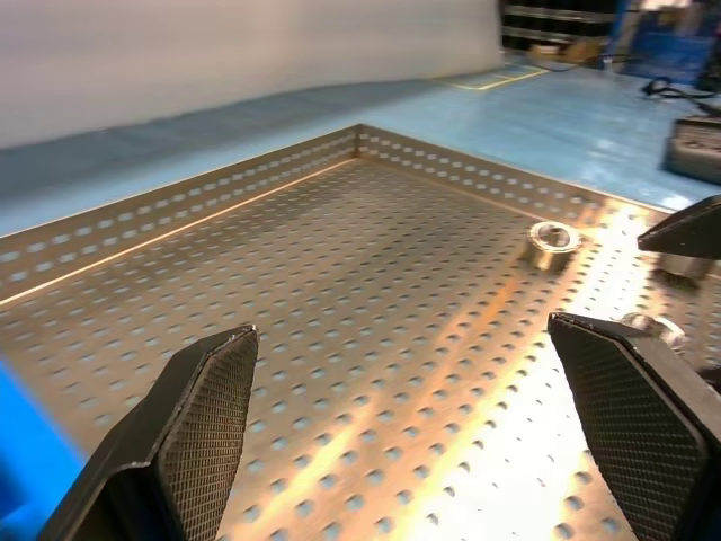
measured distance point (510,401) to point (334,170) (centimetres):
30.7
measured distance point (190,432) to point (465,195) (centimetres):
40.6
measured distance point (172,210) to point (23,401) (centimetres):
21.0
